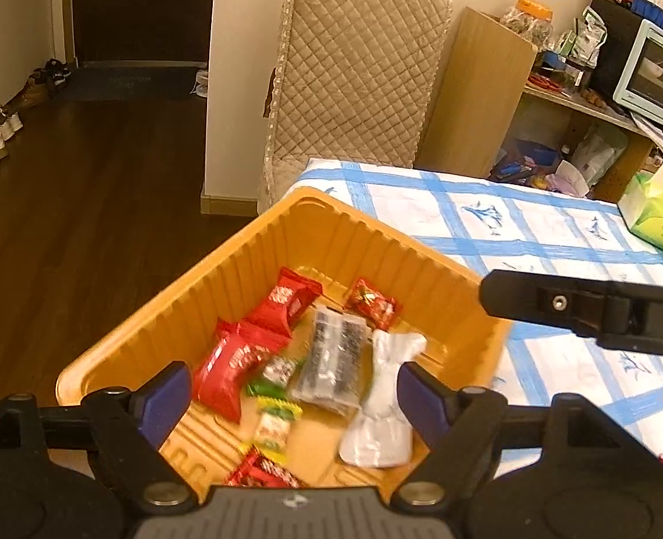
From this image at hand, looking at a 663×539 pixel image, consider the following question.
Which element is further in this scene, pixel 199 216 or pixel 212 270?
pixel 199 216

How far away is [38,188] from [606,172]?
2.181 meters

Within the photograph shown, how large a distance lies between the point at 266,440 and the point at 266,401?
3.0 centimetres

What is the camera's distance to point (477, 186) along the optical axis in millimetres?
587

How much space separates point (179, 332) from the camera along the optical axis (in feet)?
0.924

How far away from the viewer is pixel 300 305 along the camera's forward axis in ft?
1.138

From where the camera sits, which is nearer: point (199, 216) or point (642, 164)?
point (642, 164)

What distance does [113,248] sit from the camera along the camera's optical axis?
1.369 meters

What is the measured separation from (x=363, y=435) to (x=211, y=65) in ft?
3.969

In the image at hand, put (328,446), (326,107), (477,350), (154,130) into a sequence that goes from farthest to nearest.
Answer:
1. (154,130)
2. (326,107)
3. (477,350)
4. (328,446)

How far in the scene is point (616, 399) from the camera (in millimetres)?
364

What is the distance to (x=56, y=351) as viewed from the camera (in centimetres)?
105.2

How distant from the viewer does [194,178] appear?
171.9 cm

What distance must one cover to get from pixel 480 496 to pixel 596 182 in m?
1.533

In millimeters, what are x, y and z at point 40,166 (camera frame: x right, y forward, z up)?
(-1301, 1603, 465)

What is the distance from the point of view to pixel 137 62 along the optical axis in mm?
2500

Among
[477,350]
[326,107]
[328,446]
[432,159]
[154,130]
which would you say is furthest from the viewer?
[154,130]

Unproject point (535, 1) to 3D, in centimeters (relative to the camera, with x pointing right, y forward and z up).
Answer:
(63.1, 101.7, 79.1)

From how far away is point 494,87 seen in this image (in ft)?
3.344

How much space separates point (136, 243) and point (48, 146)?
2.970 ft

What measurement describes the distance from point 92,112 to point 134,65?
0.733 metres

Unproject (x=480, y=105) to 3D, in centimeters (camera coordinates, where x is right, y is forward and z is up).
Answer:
(41.8, 109.6, 44.7)

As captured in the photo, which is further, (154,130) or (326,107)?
(154,130)
